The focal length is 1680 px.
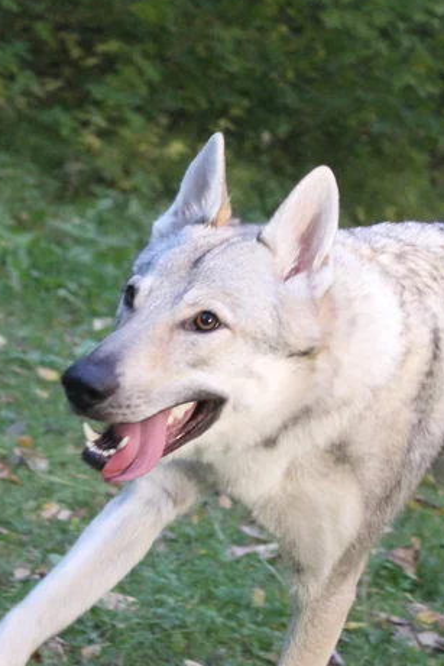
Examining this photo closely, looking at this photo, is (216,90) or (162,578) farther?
(216,90)

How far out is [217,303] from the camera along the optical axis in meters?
3.89

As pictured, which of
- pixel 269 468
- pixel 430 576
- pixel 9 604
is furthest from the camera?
pixel 430 576

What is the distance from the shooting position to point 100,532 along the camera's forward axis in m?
4.02

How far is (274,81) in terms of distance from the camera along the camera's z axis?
14188 mm

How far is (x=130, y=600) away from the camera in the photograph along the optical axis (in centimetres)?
534

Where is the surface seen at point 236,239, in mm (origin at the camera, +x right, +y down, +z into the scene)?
(34, -223, 4081)

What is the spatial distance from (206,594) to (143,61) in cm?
837

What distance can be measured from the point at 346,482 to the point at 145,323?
712 millimetres

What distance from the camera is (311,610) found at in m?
4.21

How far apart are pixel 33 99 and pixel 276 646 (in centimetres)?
872

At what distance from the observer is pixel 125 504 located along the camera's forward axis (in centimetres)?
408

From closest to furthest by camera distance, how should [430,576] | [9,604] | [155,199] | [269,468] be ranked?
[269,468] → [9,604] → [430,576] → [155,199]

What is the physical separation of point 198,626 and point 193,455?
4.56ft

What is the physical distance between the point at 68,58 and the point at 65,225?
119 inches

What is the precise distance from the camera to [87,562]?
397 centimetres

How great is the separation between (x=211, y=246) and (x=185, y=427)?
0.45 m

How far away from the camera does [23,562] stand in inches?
219

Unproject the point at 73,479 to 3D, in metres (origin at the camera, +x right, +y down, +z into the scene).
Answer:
(-0.59, 0.58, 6.62)

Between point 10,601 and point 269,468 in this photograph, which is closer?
point 269,468

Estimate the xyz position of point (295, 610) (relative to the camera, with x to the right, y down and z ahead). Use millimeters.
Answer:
(187, 701, 4244)

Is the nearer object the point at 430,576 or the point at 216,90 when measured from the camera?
the point at 430,576

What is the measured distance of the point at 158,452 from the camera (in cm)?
381
